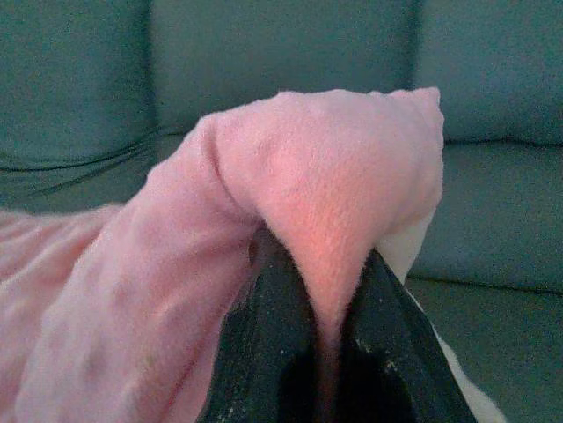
In terms of depth, which comes first from the camera: pixel x=47, y=397 or pixel x=343, y=293?
pixel x=343, y=293

What's the camera depth reading for pixel x=239, y=188?
approximately 9 centimetres

For this image, determine the depth of pixel x=91, y=302.
approximately 10 centimetres

12 centimetres — is pixel x=398, y=307 closer than that to the camera? Write 1 for yes and 0 for no.
1

How far apart are pixel x=276, y=37 and pixel x=47, y=397 in real space, point to point?
approximately 62 centimetres

How much distance separates the camera from pixel x=280, y=31?
approximately 60 centimetres

Could you work out the distance between pixel x=398, y=307 and pixel x=239, y=188?
approximately 5 centimetres

